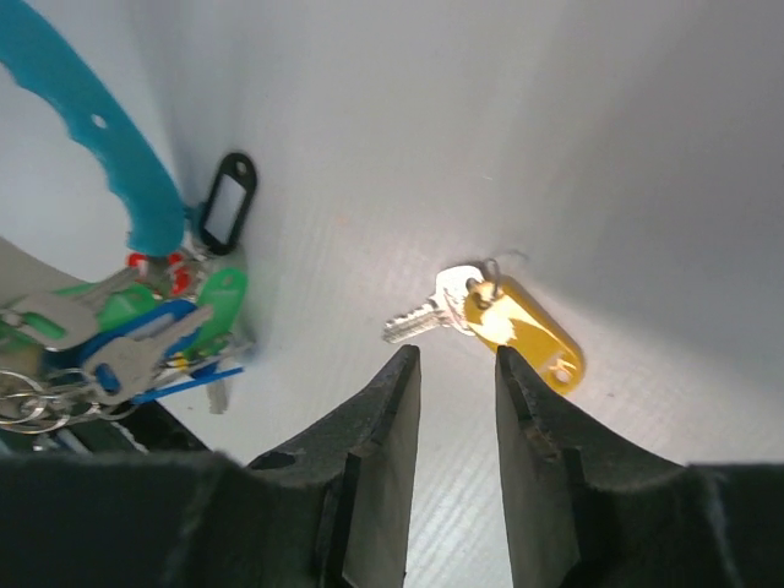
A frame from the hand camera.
Along the approach axis only, how far from the fingertips to the black-framed tag at (226,211)?
(A) 2.4 centimeters
(B) 9.2 centimeters
(C) 4.7 centimeters
(B)
For alignment with the yellow tag at (510,321), is a left correction of the hand required?
(A) No
(B) Yes
(A)
After a 1 centimeter push forward along its pointing axis, is the end effector still shy of the yellow tag at (510,321)?
(A) No
(B) Yes
(B)
Relative to the TCP, is the black-framed tag at (226,211) off to the right?
(A) Yes
(B) No
(B)
